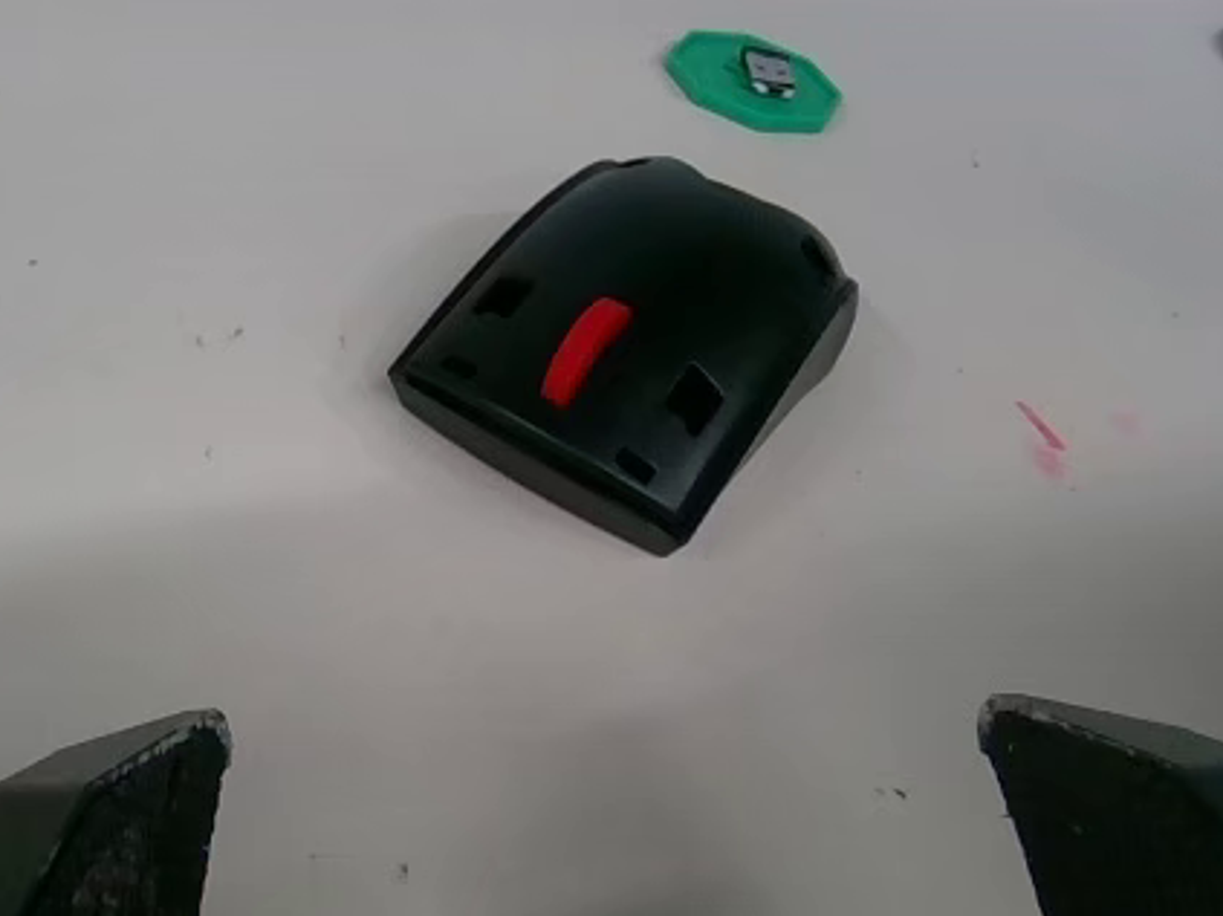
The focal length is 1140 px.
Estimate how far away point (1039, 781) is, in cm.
9.4
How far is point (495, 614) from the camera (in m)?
0.179
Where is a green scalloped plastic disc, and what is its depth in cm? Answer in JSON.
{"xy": [709, 59], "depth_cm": 31.7}
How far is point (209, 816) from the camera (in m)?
0.100
